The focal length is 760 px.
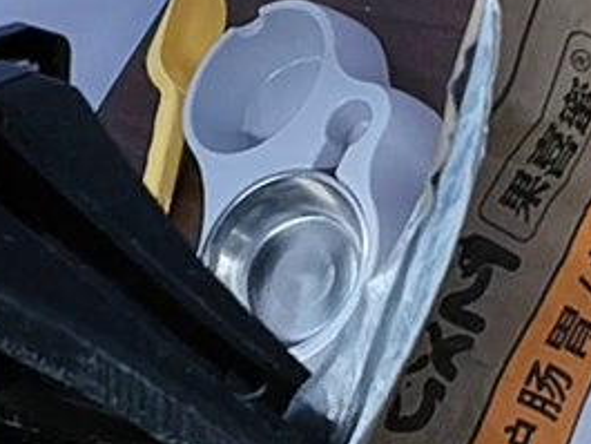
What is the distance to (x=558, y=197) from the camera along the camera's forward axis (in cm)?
13.6

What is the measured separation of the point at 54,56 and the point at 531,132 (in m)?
0.099

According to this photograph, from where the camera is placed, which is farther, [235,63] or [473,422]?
[235,63]

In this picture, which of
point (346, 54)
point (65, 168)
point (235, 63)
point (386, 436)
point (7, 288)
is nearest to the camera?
point (7, 288)

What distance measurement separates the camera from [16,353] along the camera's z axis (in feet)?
0.313

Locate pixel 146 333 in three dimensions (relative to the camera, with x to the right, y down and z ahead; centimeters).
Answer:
(-1.9, 1.5, 9.8)

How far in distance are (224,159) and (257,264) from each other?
80mm

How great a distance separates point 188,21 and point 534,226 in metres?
0.543

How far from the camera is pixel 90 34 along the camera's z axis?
0.771 meters

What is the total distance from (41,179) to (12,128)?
1.1 centimetres

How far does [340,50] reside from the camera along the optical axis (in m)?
0.491

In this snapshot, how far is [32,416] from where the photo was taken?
4.70 inches

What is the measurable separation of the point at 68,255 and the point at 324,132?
1.219ft

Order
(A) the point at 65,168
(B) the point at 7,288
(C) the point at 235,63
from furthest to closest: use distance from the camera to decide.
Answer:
(C) the point at 235,63
(A) the point at 65,168
(B) the point at 7,288

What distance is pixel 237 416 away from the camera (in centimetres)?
9.7

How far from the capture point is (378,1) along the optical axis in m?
0.561

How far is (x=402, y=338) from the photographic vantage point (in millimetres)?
99

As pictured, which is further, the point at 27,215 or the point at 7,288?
the point at 27,215

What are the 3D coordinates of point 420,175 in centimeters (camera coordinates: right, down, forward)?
(7.4, -2.7, 44.4)

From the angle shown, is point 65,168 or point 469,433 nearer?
point 65,168

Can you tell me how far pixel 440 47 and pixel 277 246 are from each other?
0.576 ft

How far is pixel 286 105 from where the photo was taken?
54.3 centimetres

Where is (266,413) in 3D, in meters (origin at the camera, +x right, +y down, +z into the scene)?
(-0.004, 0.026, 0.101)
